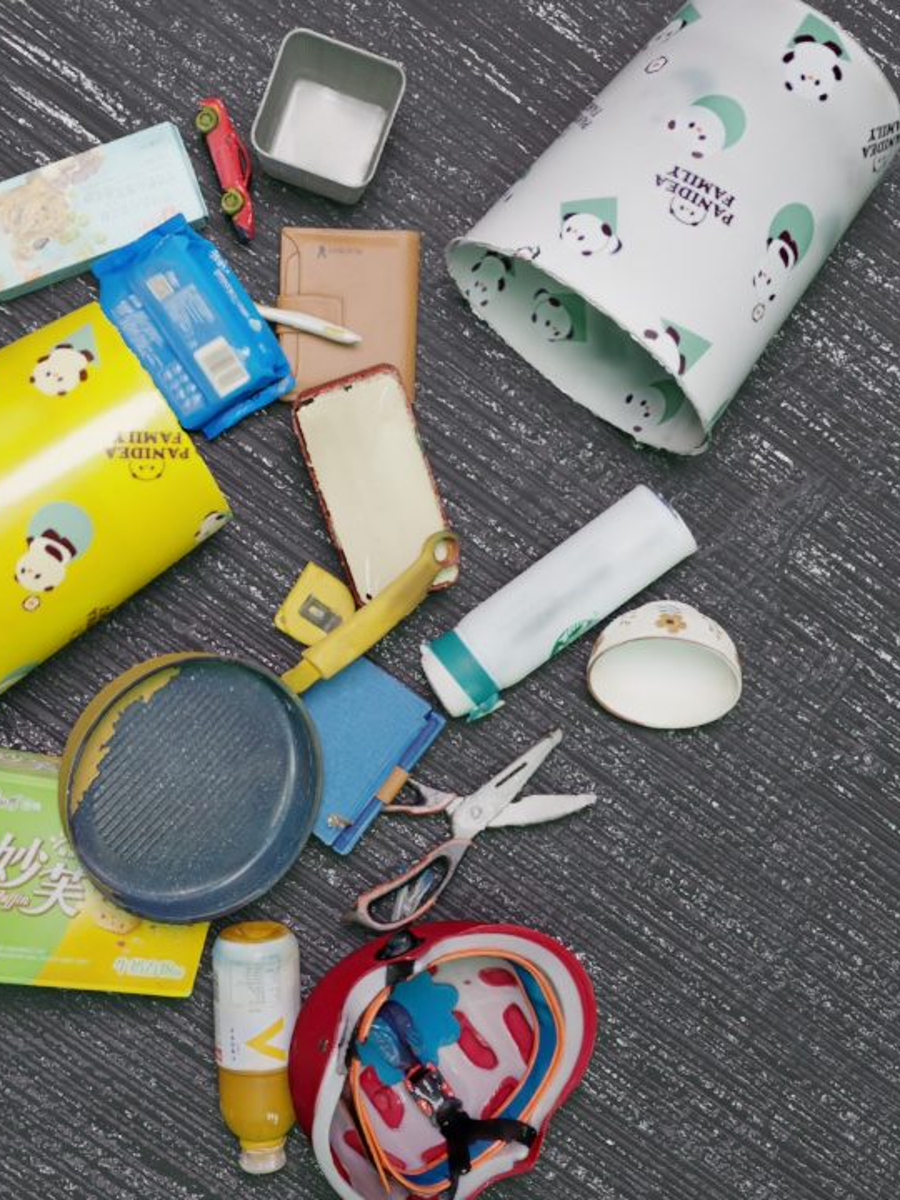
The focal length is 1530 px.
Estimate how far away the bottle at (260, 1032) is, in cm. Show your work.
Edge pixels: (256, 919), (263, 1174)
True size parallel to the image plane ≈ 19.9 cm
Size in pixels = √((263 - 256)² + (1174 - 919)²) = 255 px
Depth = focal length × true size / size in pixels = 1530 × 19.9 / 255 = 119.4 cm
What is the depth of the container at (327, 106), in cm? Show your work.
Edge pixels: (352, 46), (298, 187)
True size parallel to the image plane ≈ 10.9 cm
Size in pixels = √((352 - 298)² + (187 - 46)²) = 151 px
Depth = focal length × true size / size in pixels = 1530 × 10.9 / 151 = 110.4 cm
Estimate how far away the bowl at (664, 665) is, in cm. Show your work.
Edge pixels: (586, 667), (740, 667)
True size parallel to the image plane ≈ 11.7 cm
Size in pixels = 740 - 586 = 154 px
Depth = focal length × true size / size in pixels = 1530 × 11.7 / 154 = 116.2 cm
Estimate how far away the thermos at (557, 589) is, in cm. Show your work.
Edge pixels: (437, 693), (678, 514)
True size parallel to the image plane ≈ 22.9 cm
Size in pixels = √((678 - 437)² + (693 - 514)²) = 300 px
Depth = focal length × true size / size in pixels = 1530 × 22.9 / 300 = 116.8 cm
